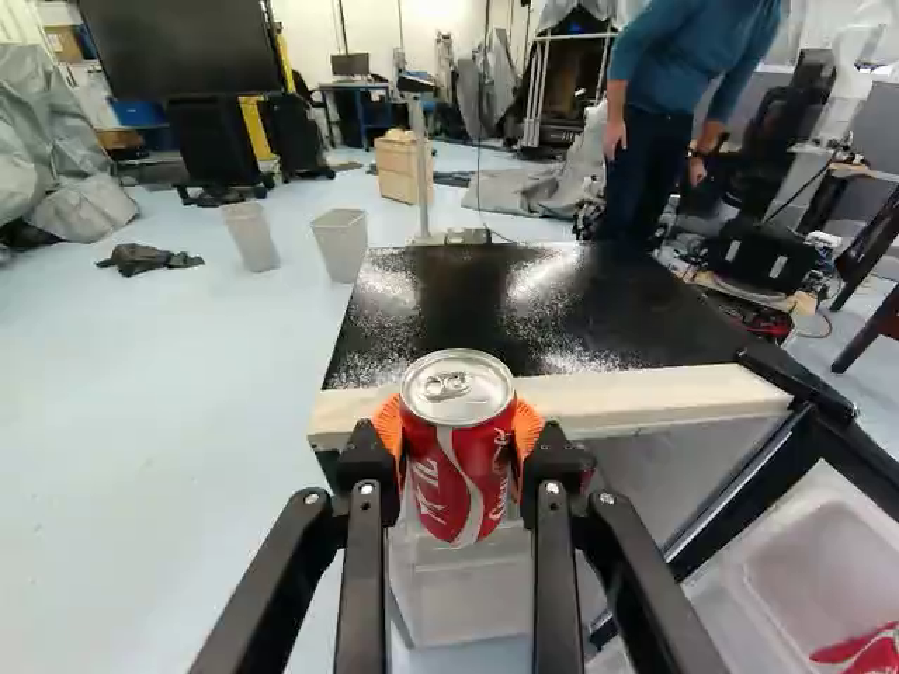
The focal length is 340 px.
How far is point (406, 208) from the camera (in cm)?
344.4
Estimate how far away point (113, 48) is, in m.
2.651
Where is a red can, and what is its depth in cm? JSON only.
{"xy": [457, 392], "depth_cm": 17.1}
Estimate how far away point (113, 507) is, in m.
1.015
